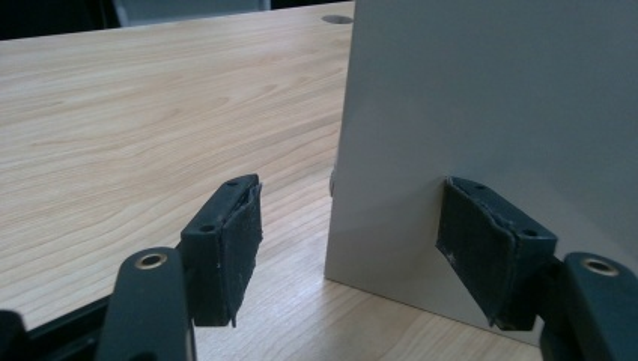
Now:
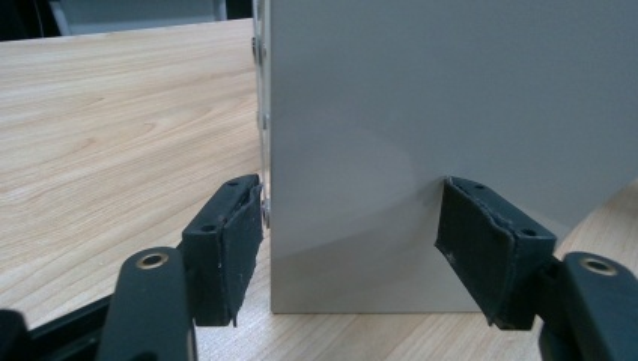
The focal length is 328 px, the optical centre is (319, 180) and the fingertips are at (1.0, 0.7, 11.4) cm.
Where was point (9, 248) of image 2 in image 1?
[128, 190]
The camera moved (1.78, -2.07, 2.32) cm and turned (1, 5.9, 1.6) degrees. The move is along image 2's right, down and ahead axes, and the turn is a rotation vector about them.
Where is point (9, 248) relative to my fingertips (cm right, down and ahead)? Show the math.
Match in image 1: (128, 190)
Lens distortion: small
Corrected for the turn = (128, 190) rotated by (-1, -5.9, -1.6) degrees = (80, 203)
Shift in x = 80 - 9 = 71 px
Pixels from centre = 80 - 319 = -239 px
Depth = (focal length * move right - pixels from centre * move ahead) / shift = (328 * 1.78 - (-239) * 2.32) / 71 = (583.84 - (-554.48)) / 71 = 1138.32 / 71 = 16.0 cm
Right of the camera = (x - centre x) * depth / focal length = (9 - 319) * 16.0 / 328 = -15.1 cm
Down from the camera = (y - centre y) * depth / focal length = (248 - 180) * 16.0 / 328 = 3.3 cm
From the fingertips = (right, down, depth) - fingertips = (-15.1, 3.3, 16.0) - (1.0, 0.7, 11.4) = (-16.1, 2.6, 4.6) cm
Between the fingers? no
